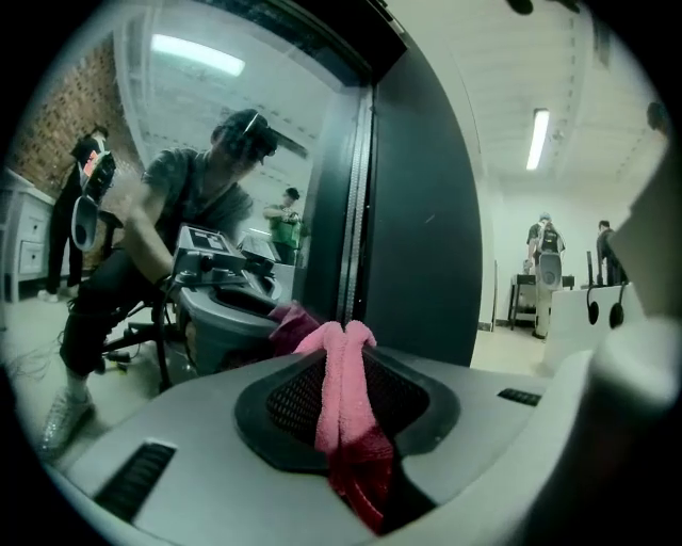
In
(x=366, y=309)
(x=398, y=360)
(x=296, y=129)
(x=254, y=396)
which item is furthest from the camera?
(x=296, y=129)

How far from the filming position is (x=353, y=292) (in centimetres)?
14.2

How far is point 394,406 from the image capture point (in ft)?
0.205

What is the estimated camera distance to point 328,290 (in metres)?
0.159

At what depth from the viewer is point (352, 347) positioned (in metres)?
0.092

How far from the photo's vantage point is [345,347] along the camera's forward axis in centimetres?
9.2

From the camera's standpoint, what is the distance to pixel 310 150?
93.53 inches

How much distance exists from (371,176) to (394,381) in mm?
165

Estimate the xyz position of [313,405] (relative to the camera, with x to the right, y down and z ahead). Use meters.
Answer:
(-0.017, 0.077, 0.075)

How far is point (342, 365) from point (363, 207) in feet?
0.436

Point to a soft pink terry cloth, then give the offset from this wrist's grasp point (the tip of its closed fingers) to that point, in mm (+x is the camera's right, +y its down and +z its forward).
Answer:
(343, 384), offset (-8, 10, -31)

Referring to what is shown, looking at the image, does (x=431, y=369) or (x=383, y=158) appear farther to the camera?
(x=383, y=158)

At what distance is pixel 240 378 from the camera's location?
0.054m

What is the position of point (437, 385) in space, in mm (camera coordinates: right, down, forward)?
(35, 43, 48)

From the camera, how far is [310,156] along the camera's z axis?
97.35 inches

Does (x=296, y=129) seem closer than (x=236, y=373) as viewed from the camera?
No

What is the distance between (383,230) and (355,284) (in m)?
0.053
